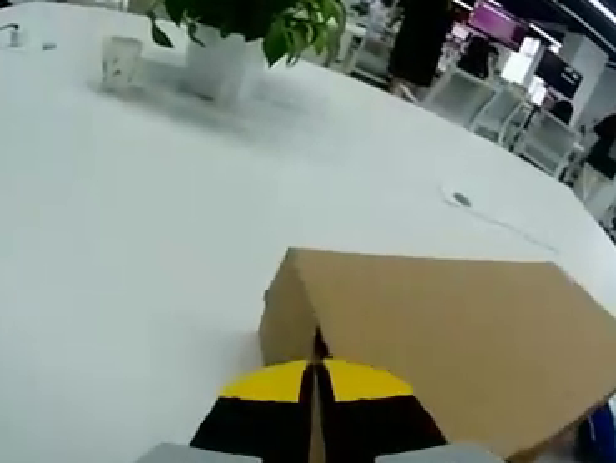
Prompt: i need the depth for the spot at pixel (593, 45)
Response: about 4.131 m

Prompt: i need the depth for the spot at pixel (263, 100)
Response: about 0.631 m

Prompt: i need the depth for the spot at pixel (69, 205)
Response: about 0.283 m

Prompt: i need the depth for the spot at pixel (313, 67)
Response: about 0.995 m

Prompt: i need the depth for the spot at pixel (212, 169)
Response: about 0.407 m

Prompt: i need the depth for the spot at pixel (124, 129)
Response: about 0.411 m

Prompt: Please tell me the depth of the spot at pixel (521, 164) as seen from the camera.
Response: about 0.998 m

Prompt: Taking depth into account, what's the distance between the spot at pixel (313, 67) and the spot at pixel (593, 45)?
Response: about 6.681 m

